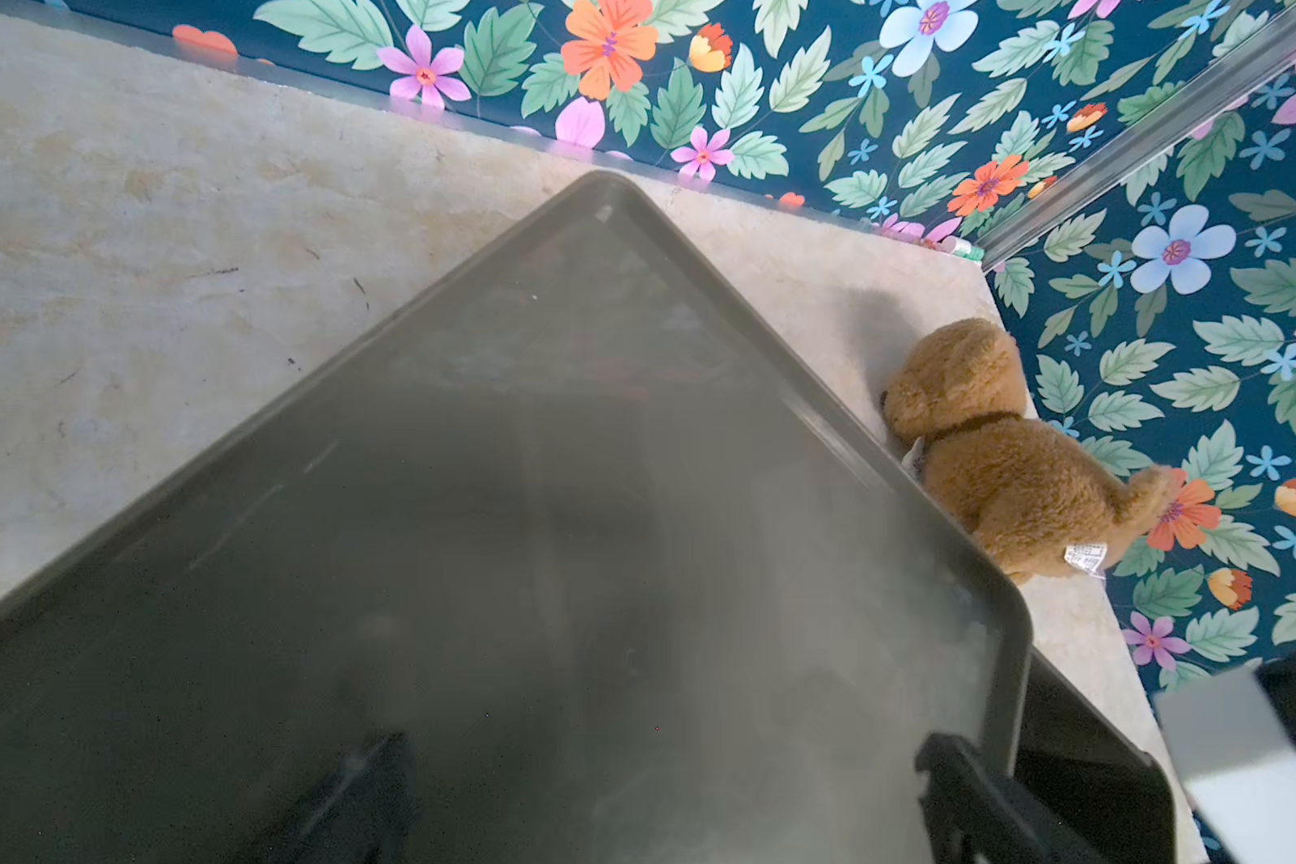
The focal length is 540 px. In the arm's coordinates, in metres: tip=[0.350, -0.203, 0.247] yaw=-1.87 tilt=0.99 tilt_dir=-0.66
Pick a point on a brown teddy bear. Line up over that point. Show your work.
Brown teddy bear: pixel (1021, 484)
Where the gripper would land: (620, 756)
Error right in the picture ~ 0.377 m
Error up in the picture ~ 0.165 m
Picture right, in the arm's axes = (cos(yaw), sin(yaw)) = (cos(-1.87), sin(-1.87)) = (-0.295, -0.956)
Picture up, in the arm's axes = (-sin(yaw), cos(yaw)) = (0.956, -0.295)
Move = error right * picture right + error up * picture up = 0.377 * (-0.295, -0.956) + 0.165 * (0.956, -0.295) = (0.047, -0.409) m
Target = tip + move = (0.350, -0.203) + (0.047, -0.409) = (0.397, -0.612) m
Distance to move = sqrt(0.047**2 + (-0.409)**2) = 0.412 m
Lined up to begin with (within 0.02 m)? 0.412 >= 0.02, so no
